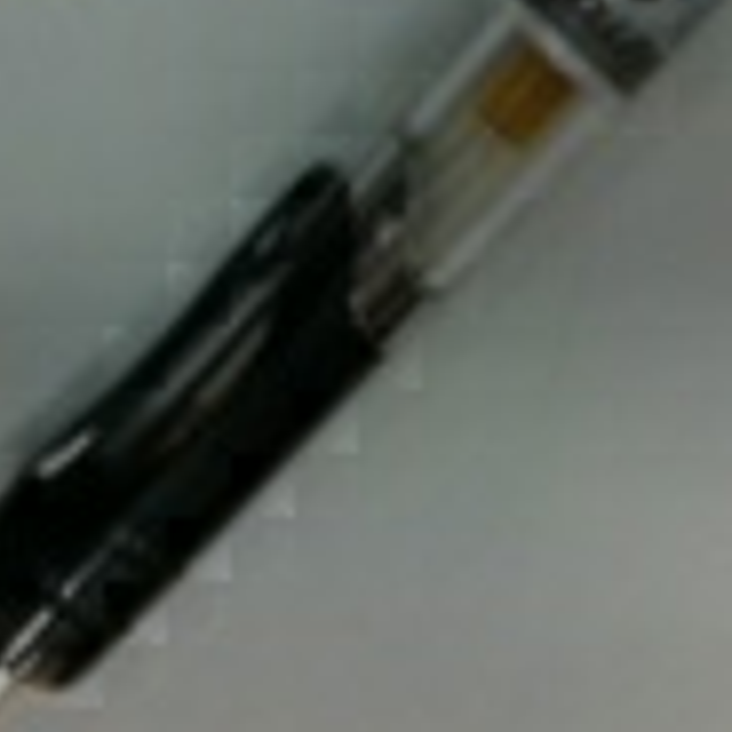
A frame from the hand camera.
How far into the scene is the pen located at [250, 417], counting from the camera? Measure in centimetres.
9.7cm.
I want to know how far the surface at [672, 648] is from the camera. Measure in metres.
0.112m.
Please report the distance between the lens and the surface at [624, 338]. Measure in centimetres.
10.3cm.
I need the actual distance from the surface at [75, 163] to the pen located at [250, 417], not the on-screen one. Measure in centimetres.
2.5cm.
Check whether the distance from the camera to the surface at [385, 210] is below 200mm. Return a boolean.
True
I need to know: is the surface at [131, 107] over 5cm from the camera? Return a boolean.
True
